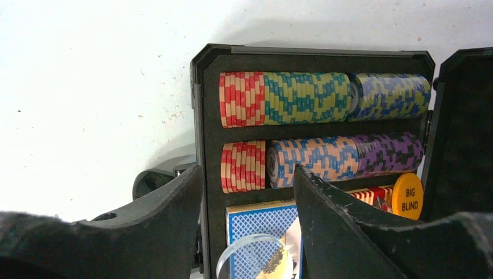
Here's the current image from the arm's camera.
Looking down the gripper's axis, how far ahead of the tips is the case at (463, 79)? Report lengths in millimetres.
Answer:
91 mm.
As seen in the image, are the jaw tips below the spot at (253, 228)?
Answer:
No.
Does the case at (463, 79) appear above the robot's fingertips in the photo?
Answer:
Yes.
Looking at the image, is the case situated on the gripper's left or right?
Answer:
Right.
